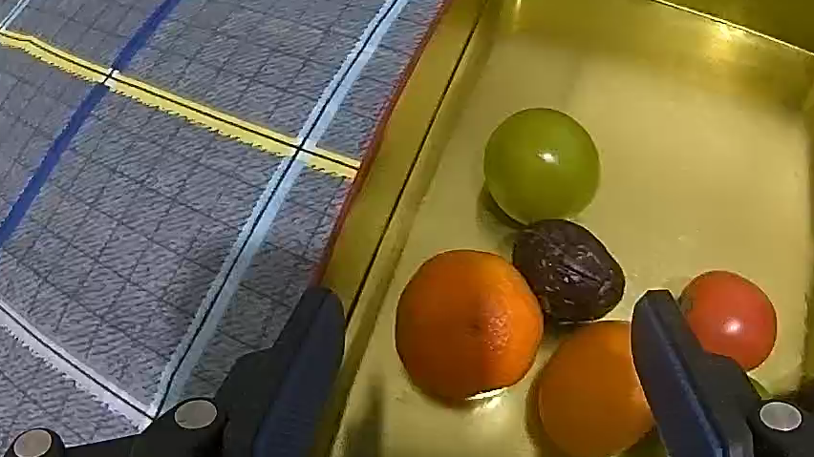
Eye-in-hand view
To hold on to the green tomato @ column 538, row 160 for as long as possible while panning, which way should the camera go, left or right?
Answer:
right
When the orange @ column 469, row 316 is pulled away from the red tomato @ column 729, row 311, which side of the orange @ column 469, row 316 goes first, left or right?
Answer:
left
Tap the red tomato @ column 729, row 311 on its left side, camera view. Does the red tomato @ column 729, row 311 end up closer or farther, relative to the green tomato @ column 538, row 160?
Answer:
farther
